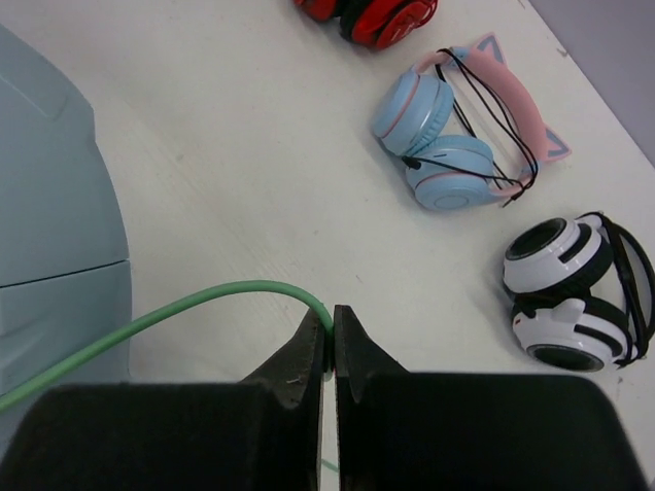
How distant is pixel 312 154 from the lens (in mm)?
411

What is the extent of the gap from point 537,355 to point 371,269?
0.186m

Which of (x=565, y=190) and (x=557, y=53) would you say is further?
(x=557, y=53)

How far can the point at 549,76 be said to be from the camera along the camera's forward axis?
1.680 feet

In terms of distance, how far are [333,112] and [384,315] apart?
0.709 ft

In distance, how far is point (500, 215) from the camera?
45.6 cm

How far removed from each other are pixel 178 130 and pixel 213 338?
0.642ft

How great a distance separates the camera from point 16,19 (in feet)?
1.185

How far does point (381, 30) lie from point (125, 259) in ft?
1.216

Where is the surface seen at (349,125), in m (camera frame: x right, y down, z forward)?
(0.023, -0.127, 0.427)

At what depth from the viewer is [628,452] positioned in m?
0.030

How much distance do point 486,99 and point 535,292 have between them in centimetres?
23.6

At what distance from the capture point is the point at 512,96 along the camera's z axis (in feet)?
1.522

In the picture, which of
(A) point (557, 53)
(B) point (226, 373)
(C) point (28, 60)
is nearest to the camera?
(C) point (28, 60)

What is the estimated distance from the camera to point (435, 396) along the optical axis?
33 millimetres

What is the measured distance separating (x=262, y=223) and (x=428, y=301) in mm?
186

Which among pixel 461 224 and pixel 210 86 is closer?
pixel 210 86

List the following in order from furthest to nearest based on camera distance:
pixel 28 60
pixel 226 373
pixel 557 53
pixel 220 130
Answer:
pixel 557 53 → pixel 220 130 → pixel 226 373 → pixel 28 60

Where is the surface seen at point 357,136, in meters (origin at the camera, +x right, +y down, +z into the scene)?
(0.032, -0.115, 0.427)

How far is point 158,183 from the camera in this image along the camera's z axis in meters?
0.368

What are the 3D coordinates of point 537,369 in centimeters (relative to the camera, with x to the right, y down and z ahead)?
(22.9, 13.5, 43.6)

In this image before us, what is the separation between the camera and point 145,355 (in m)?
0.343

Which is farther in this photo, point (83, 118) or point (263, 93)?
point (263, 93)
